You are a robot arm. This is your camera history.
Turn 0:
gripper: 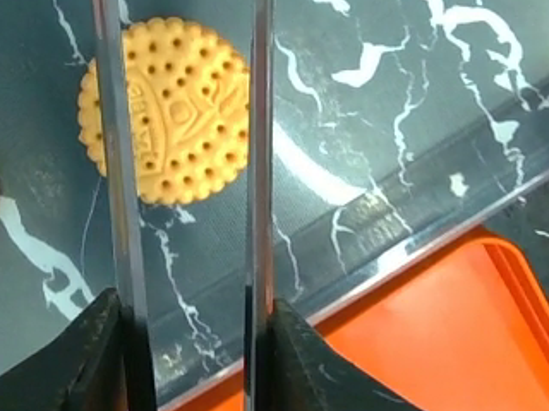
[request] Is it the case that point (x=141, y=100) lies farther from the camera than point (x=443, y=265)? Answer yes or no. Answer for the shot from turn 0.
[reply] no
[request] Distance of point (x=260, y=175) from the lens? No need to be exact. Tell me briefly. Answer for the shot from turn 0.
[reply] Roughly 7 inches from the viewpoint.
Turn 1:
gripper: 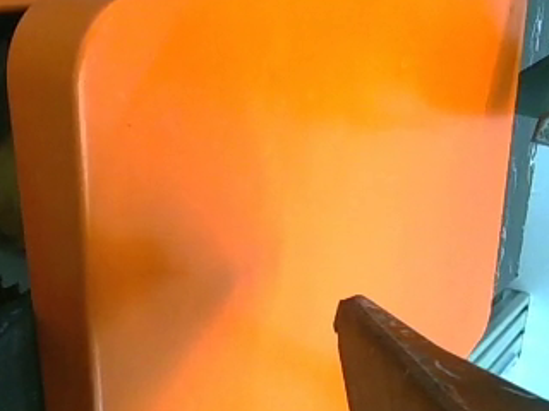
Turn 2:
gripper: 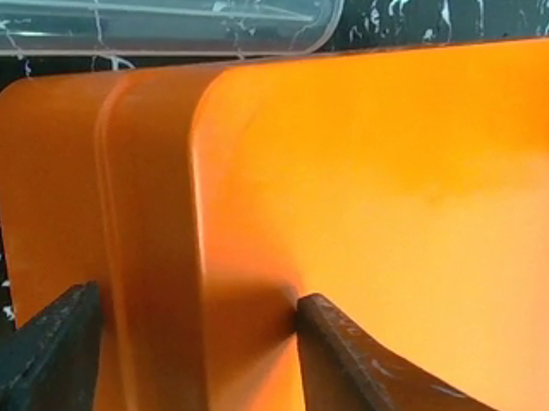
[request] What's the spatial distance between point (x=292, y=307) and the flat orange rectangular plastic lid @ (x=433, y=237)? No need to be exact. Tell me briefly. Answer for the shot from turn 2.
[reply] My estimate is 3 inches.
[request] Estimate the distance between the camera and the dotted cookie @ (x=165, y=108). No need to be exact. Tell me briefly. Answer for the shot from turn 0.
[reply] 7 inches from the camera.
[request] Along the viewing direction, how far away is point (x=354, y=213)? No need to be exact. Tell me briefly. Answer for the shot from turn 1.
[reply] It's about 8 inches away.
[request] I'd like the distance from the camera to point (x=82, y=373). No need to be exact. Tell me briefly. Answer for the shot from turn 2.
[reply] Around 5 inches.
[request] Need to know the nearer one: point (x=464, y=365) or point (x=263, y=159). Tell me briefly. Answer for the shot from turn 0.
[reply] Point (x=263, y=159) is closest.
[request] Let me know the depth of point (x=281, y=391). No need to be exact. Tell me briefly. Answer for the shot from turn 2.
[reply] Somewhere near 6 inches.
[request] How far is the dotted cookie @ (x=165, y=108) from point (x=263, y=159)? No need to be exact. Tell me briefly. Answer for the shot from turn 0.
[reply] Around 1 inch.
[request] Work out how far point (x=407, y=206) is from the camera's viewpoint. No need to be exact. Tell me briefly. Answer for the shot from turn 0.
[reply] The depth is 8 inches.
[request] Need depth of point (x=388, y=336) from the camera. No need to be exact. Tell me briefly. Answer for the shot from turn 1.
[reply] Depth: 5 inches.
